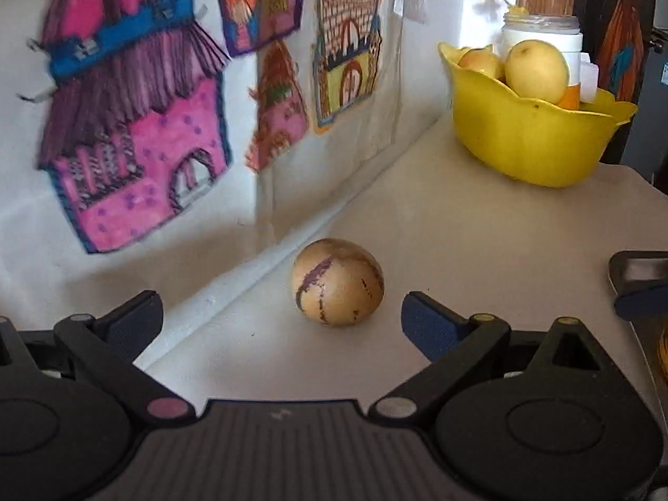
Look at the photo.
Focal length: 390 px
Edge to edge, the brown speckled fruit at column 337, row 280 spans 5cm.
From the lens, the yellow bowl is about 28cm away.
